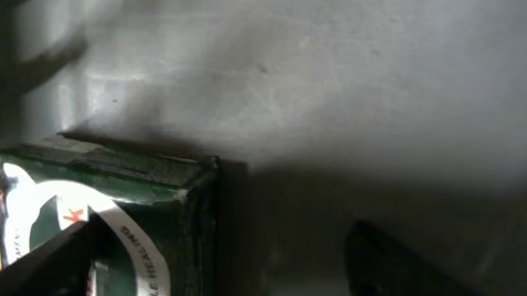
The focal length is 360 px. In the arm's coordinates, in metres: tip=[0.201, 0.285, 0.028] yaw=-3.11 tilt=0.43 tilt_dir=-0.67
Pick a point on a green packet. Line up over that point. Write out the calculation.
Green packet: at (69, 178)
Going straight down, the gripper lands at: (224, 229)
Error right in the picture ≈ -0.039 m
Error up in the picture ≈ 0.016 m
Picture right, in the arm's axes = (cos(yaw), sin(yaw)) = (cos(-3.11), sin(-3.11)) = (-1.000, -0.032)
Picture up, in the arm's axes = (-sin(yaw), cos(yaw)) = (0.032, -1.000)
Move = error right × picture right + error up × picture up = -0.039 × (-1.000, -0.032) + 0.016 × (0.032, -1.000) = (0.040, -0.015) m
Goal = tip + move = (0.201, 0.285) + (0.040, -0.015) = (0.241, 0.270) m
Length of the move = √(0.040² + (-0.015)²) = 0.043 m
Lined up to begin with (within 0.02 m)? 0.043 ≥ 0.02, so no
